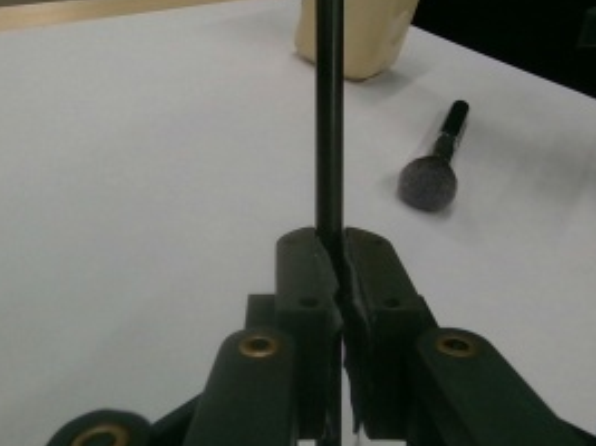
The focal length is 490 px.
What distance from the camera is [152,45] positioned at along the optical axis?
1.298ft

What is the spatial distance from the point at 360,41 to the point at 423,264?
8.83 inches

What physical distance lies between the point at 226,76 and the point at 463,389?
13.91 inches

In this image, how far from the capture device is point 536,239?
29.9 centimetres

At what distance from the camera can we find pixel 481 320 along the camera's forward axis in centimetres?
23.3

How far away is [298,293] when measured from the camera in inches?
3.13

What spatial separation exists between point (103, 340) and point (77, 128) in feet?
0.51

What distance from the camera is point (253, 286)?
21.6 cm

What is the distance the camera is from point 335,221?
95 millimetres

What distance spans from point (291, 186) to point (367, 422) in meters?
0.21

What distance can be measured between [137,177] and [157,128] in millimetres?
54

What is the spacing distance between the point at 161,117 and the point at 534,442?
0.977 ft

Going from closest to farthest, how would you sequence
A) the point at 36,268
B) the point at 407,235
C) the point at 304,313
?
the point at 304,313
the point at 36,268
the point at 407,235

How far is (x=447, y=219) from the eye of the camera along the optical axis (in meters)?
0.29

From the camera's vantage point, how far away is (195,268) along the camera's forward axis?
8.52 inches

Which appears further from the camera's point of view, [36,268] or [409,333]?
[36,268]

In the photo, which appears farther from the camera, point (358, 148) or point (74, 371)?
point (358, 148)

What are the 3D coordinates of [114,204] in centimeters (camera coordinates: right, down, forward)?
(-9.1, -0.9, 23.8)

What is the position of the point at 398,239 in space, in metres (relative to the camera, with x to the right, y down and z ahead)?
(0.055, 0.009, 0.267)

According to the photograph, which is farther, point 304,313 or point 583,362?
point 583,362

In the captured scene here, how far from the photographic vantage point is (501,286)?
0.843 feet

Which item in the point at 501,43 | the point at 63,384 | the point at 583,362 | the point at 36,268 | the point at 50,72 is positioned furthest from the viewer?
the point at 501,43

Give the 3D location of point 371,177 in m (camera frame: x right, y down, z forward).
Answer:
(0.047, -0.029, 0.312)
